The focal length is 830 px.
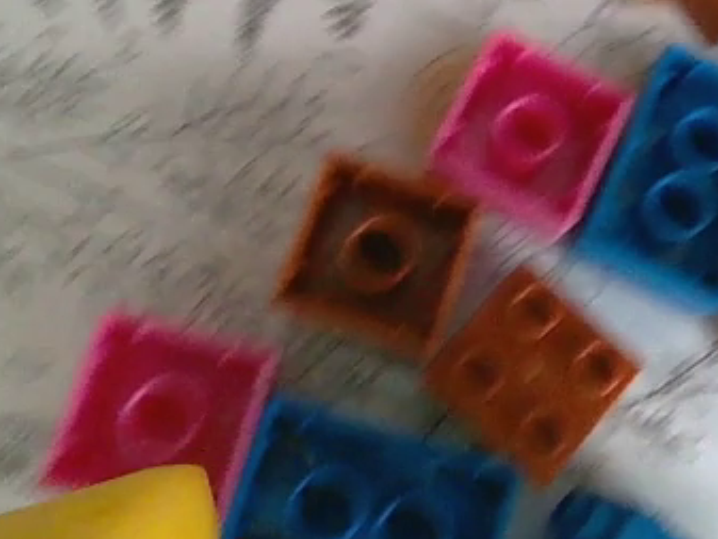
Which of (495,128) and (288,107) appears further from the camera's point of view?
(288,107)

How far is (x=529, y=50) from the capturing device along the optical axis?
164 mm

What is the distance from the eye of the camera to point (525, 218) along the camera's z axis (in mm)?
166

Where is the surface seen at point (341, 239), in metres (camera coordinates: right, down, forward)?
(-0.003, -0.006, 0.165)

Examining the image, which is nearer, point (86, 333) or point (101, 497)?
point (101, 497)

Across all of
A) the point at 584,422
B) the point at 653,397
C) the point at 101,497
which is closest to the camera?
the point at 101,497

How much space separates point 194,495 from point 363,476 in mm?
62

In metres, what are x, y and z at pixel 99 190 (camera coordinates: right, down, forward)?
(-0.054, -0.017, 0.185)

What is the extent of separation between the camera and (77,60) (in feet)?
0.624

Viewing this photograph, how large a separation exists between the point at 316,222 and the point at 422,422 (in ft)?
0.158

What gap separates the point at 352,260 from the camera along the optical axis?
0.161m

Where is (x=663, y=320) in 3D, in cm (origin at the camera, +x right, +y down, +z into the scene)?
(6.7, 1.2, 17.8)

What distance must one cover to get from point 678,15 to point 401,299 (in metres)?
0.101

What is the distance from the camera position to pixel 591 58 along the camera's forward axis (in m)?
0.188

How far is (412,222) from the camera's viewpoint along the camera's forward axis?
163 millimetres

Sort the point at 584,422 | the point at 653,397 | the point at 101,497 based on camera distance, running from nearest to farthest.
the point at 101,497, the point at 584,422, the point at 653,397

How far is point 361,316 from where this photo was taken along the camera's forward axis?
15.9 cm

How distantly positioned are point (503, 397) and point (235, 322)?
59 mm

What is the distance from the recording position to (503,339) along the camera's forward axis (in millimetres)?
156

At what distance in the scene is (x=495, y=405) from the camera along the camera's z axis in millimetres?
155

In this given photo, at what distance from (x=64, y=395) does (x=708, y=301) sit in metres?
0.130

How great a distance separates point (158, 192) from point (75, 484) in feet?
0.202

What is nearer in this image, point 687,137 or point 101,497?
point 101,497
